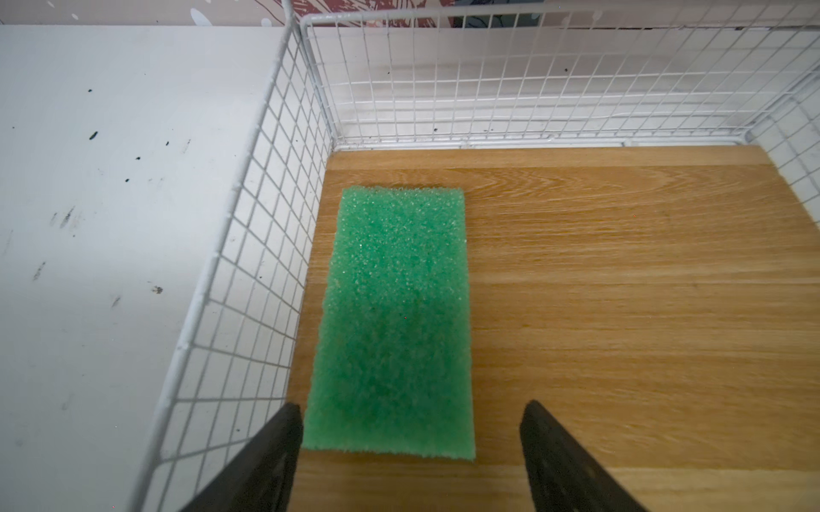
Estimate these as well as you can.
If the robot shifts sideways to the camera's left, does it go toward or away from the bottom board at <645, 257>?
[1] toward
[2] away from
2
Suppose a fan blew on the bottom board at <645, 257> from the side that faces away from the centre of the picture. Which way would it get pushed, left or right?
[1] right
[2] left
2
